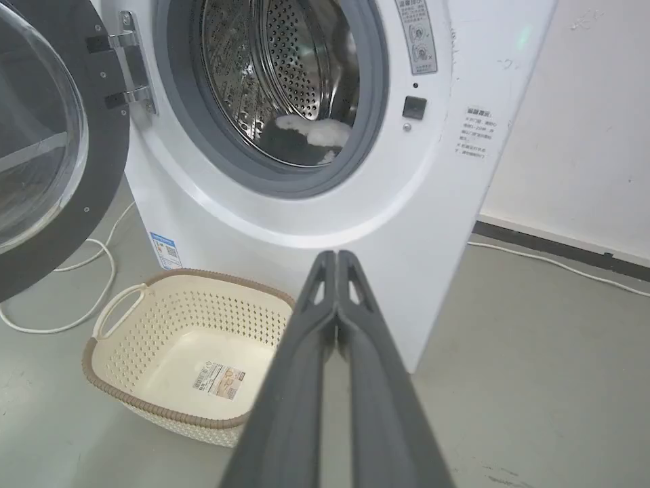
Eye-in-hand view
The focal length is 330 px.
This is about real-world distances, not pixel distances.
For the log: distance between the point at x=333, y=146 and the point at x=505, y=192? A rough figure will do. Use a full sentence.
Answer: The straight-line distance between the point at x=333, y=146 and the point at x=505, y=192 is 0.53m.
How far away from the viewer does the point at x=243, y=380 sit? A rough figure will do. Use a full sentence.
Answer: The distance between the lens and the point at x=243, y=380 is 0.60m.
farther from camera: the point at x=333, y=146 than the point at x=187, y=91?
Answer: Yes.
